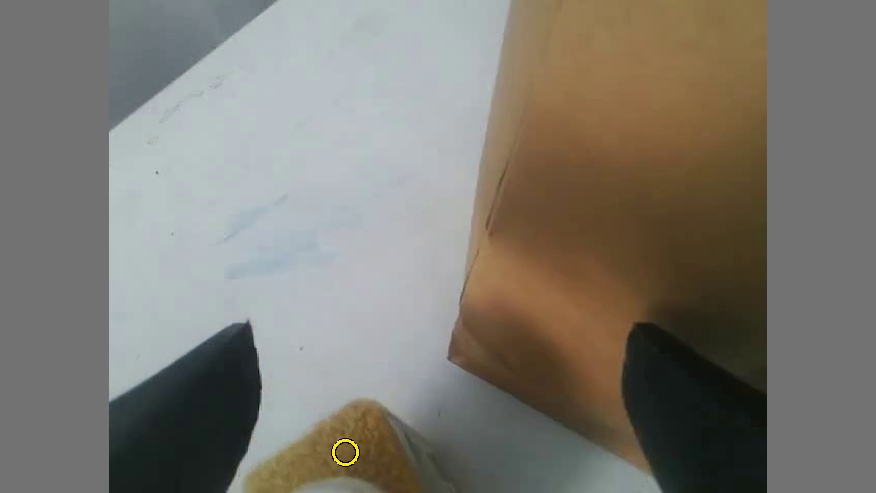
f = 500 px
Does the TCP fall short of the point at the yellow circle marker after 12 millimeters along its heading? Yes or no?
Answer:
yes
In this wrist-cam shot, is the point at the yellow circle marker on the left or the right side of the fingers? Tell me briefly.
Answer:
The point at the yellow circle marker? left.
